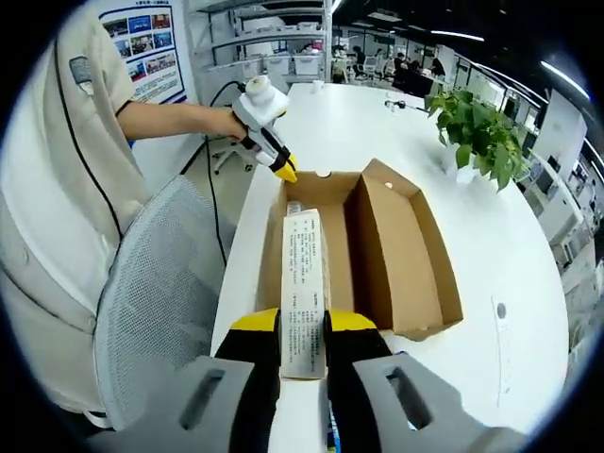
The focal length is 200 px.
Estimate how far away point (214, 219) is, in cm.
36.4
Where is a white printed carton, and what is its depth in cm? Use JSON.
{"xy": [304, 283], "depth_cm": 11.9}
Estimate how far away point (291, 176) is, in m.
0.361
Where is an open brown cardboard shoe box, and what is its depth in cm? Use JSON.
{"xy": [377, 245], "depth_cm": 27.6}
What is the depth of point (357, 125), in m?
0.724
